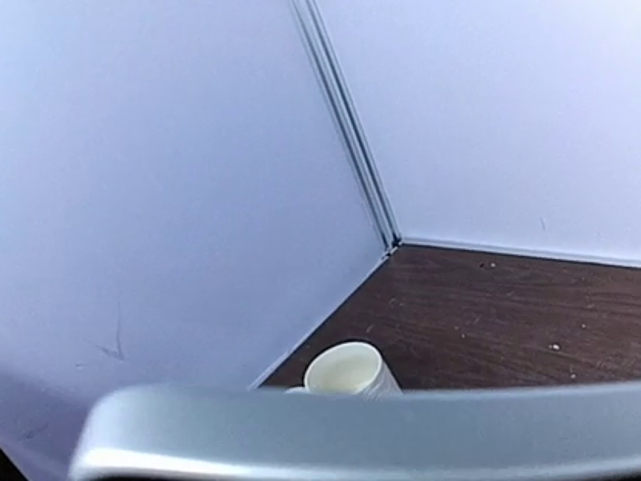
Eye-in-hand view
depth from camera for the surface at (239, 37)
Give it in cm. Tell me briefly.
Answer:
I'd say 74.0 cm.
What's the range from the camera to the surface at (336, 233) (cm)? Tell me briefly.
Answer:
The depth is 90.6 cm.
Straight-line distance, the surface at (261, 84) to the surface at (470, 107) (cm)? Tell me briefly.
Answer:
Roughly 31.7 cm in a straight line.
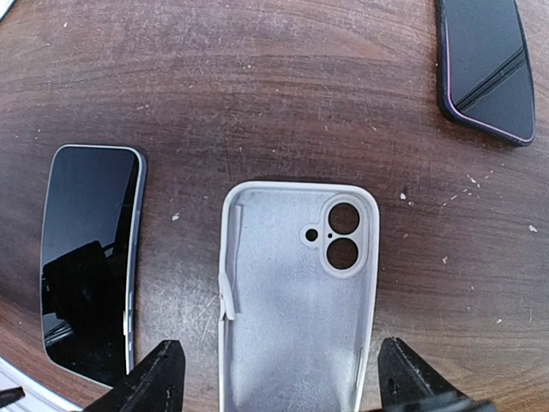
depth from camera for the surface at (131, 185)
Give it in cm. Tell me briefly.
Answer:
I'd say 14.4 cm.
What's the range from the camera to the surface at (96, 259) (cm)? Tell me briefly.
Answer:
The depth is 14.1 cm.
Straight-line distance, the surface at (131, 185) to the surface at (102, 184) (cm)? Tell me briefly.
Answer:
Roughly 2.0 cm in a straight line.
